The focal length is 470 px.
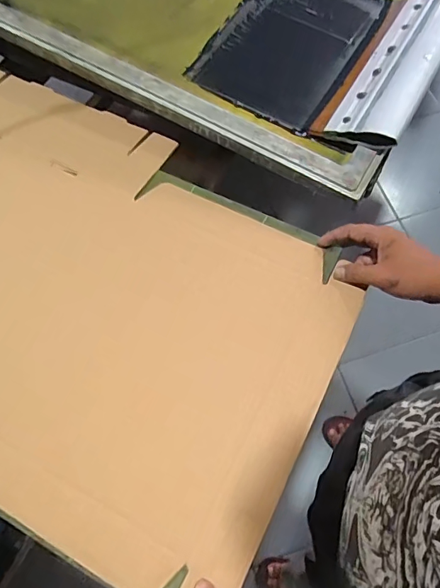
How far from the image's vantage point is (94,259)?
575 mm

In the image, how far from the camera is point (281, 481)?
0.459m

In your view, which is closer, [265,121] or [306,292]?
[306,292]

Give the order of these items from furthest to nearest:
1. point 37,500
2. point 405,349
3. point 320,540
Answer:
point 405,349
point 320,540
point 37,500

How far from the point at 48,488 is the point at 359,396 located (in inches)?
41.51

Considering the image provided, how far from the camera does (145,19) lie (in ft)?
2.284

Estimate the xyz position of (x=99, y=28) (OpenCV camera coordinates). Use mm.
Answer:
(-183, -406, 697)

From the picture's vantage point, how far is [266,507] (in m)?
0.450

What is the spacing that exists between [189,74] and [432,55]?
327mm

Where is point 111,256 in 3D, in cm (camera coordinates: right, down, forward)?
(-13.1, -4.7, 57.5)

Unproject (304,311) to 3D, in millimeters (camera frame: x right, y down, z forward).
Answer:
(95, 18, 523)

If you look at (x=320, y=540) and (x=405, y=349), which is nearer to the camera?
(x=320, y=540)

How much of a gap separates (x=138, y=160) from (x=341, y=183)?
26.1cm

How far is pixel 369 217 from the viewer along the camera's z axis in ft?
5.381

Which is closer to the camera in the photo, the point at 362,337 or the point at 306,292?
the point at 306,292

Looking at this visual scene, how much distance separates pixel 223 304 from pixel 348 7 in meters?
0.518

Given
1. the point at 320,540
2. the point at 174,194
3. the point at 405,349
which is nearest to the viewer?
the point at 320,540

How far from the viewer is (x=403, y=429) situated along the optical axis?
34.5 centimetres

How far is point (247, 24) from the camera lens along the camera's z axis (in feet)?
2.232

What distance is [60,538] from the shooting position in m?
0.448

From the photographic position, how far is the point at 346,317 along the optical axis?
20.09 inches

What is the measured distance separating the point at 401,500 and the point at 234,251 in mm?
318

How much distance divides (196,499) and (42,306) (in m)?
0.273
